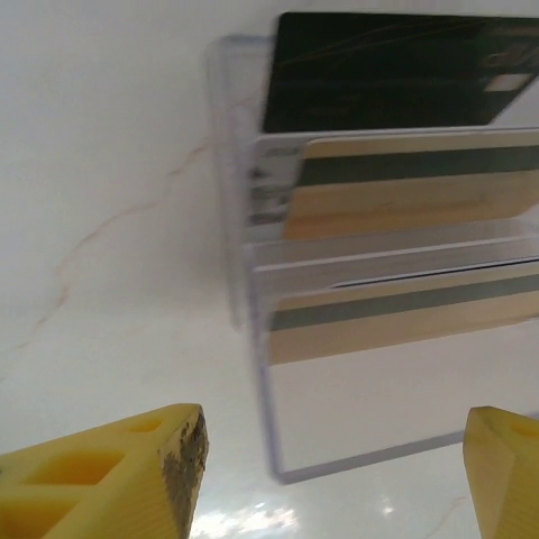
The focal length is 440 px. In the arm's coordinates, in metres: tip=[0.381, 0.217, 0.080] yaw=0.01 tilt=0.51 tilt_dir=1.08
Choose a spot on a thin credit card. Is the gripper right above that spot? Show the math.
Thin credit card: at (371, 184)
Spot straight below the gripper: (291, 363)
Offset right in the image ≈ 0.018 m
Offset up in the image ≈ 0.057 m
Image right, in the arm's axes = (cos(yaw), sin(yaw)) = (cos(0.01), sin(0.01)) = (1.000, 0.010)
Image up, in the arm's axes = (-sin(yaw), cos(yaw)) = (-0.010, 1.000)
Move = offset right * image right + offset up * image up = 0.018 * (1.000, 0.010) + 0.057 * (-0.010, 1.000) = (0.017, 0.057) m
New position = tip + move = (0.381, 0.217) + (0.017, 0.057) = (0.398, 0.274) m
Length of the move = sqrt(0.017^2 + 0.057^2) = 0.059 m
Lined up (within 0.02 m)? 0.059 >= 0.02, so no
